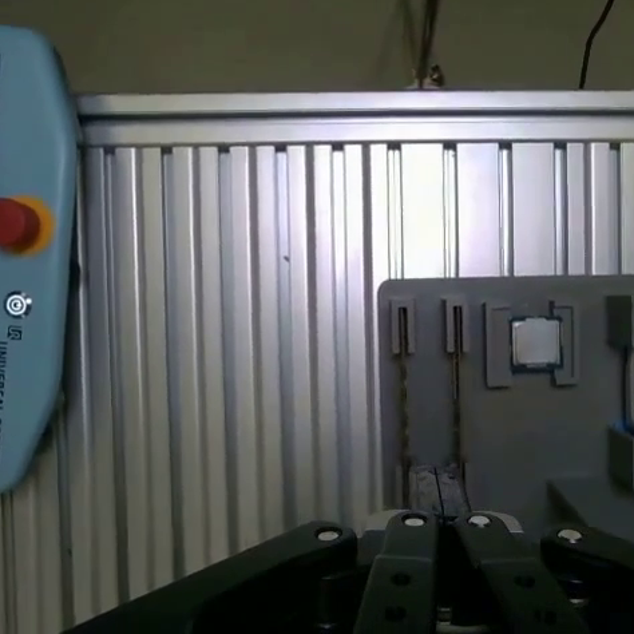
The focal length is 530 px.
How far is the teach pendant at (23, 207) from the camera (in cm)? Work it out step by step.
True size ≈ 28.0 cm
Edge pixels: (23, 30), (23, 475)
Size in the image = 475 - 30 = 445 px
Depth = focal length * true size / size in the image = 530 * 28.0 / 445 = 33.3 cm
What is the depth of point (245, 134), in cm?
36.8
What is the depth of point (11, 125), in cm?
32.6
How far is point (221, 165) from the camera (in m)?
0.37
